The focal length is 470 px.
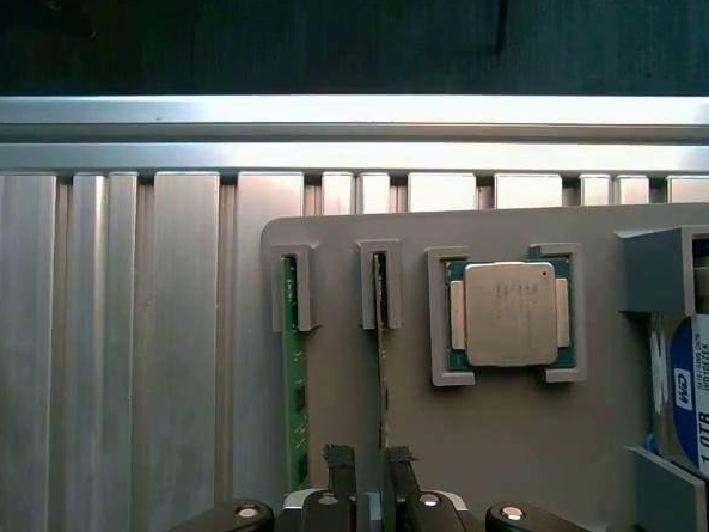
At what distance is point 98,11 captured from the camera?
1.100m

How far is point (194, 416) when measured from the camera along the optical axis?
215mm

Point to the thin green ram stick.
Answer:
(380, 342)

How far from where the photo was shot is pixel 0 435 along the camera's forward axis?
21.6 centimetres

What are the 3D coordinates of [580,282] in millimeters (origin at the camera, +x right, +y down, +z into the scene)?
(95, 7, 198)

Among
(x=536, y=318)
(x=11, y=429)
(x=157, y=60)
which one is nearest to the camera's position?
(x=536, y=318)

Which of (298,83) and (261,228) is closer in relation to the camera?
(261,228)

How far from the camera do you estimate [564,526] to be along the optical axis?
94mm

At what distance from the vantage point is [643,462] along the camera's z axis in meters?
0.198

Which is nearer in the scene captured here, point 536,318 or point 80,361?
point 536,318

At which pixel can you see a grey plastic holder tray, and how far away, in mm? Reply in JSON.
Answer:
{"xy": [468, 438], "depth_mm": 207}

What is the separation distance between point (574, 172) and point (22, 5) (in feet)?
4.500

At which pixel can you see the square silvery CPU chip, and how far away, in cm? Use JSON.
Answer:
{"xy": [511, 313], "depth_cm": 19.5}

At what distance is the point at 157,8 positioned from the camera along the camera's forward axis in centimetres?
110.2

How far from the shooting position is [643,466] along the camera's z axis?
198mm

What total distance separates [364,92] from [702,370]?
1026mm

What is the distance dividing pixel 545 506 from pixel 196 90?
3.659 ft

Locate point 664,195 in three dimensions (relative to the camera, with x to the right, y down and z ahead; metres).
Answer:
(0.145, -0.033, 0.222)

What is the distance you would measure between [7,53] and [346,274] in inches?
50.93

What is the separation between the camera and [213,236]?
0.220 metres
